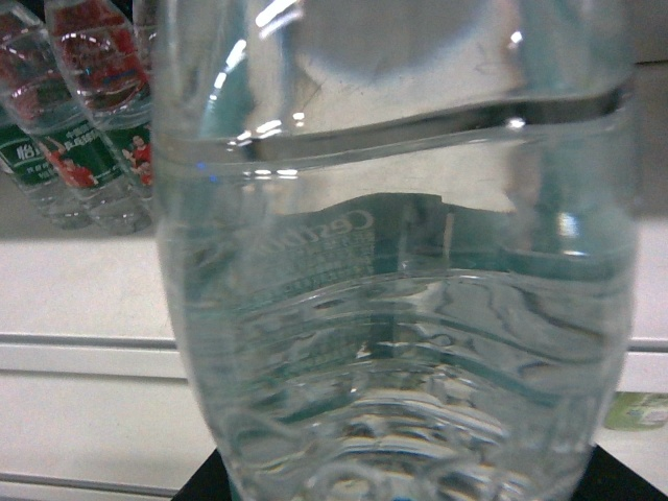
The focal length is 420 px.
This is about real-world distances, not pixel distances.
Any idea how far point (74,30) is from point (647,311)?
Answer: 41.8cm.
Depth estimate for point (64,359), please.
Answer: 33.7cm.
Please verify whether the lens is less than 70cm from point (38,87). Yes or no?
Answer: Yes.
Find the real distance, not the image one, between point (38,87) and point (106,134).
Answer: 5.2cm.
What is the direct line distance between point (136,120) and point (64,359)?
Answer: 20.0cm.
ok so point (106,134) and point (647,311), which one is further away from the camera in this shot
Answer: Point (106,134).
